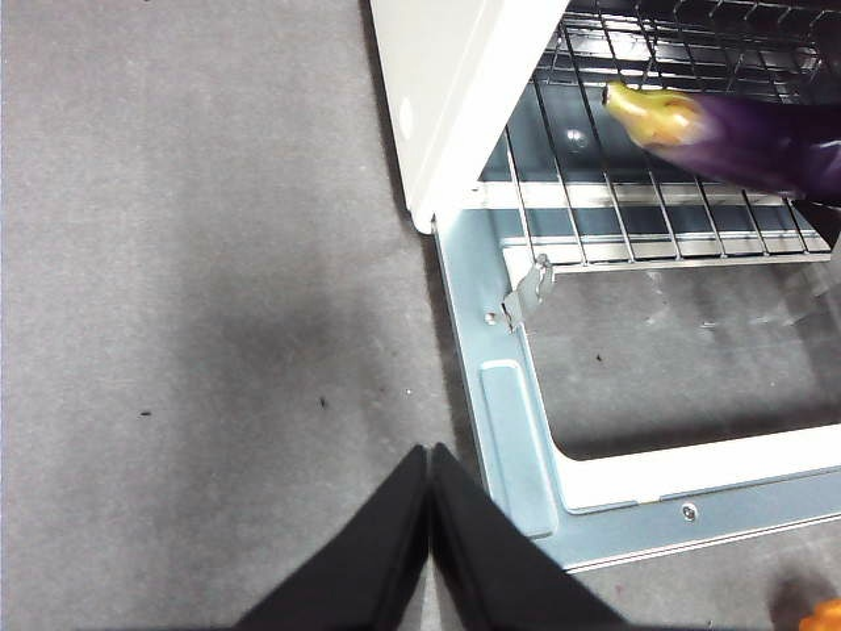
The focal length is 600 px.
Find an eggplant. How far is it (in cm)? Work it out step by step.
Location: (769, 147)
Opposite edges: (718, 180), (727, 95)
Size in pixels = √((727 - 718)² + (180 - 95)²) = 85 px
True size ≈ 3.8 cm
Depth = focal length · true size / size in pixels = 600 · 3.8 / 85 = 26.8 cm
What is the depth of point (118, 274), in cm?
27.5
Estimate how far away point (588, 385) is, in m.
0.310
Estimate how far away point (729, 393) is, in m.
0.329
